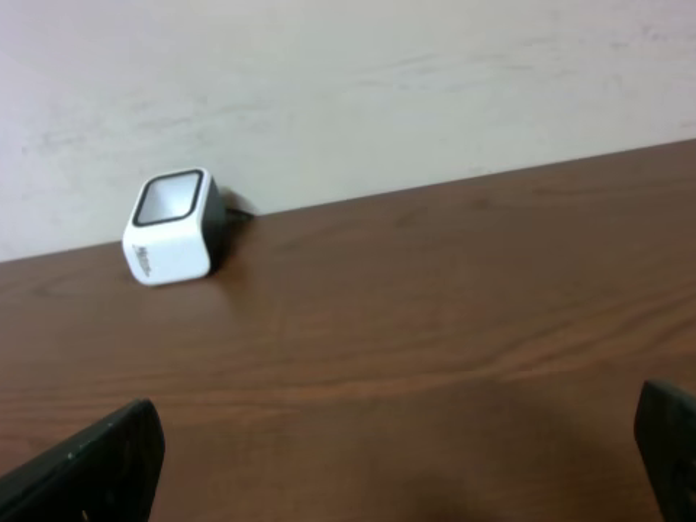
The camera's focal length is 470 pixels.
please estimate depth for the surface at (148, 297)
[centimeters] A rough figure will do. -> About 51 cm from the camera.
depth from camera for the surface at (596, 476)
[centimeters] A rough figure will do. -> Close to 23 cm.
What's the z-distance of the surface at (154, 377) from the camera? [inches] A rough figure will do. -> Roughly 15 in from the viewpoint.
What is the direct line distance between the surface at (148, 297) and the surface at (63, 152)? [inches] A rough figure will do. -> I get 10 in.
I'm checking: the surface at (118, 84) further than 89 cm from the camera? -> No
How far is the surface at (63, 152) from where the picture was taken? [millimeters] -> Its depth is about 604 mm.
